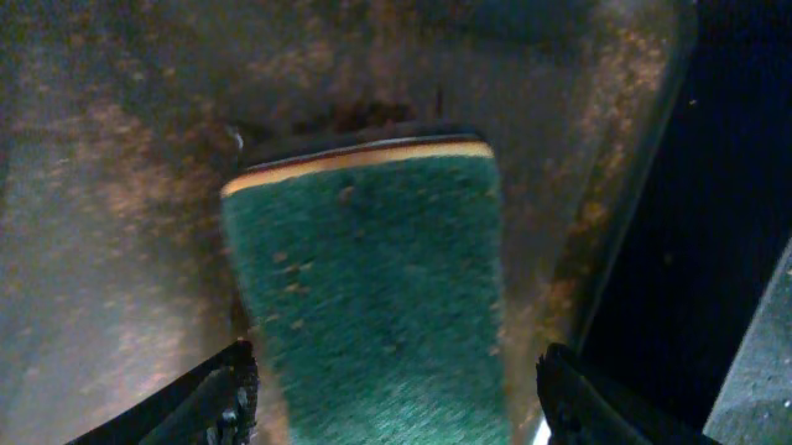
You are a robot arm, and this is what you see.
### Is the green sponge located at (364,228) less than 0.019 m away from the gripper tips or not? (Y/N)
N

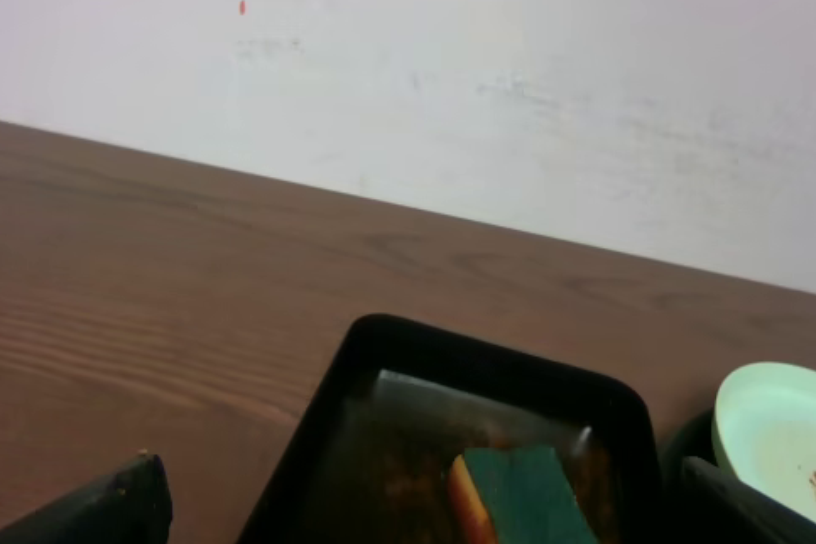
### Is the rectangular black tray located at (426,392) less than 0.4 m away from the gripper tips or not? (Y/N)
Y

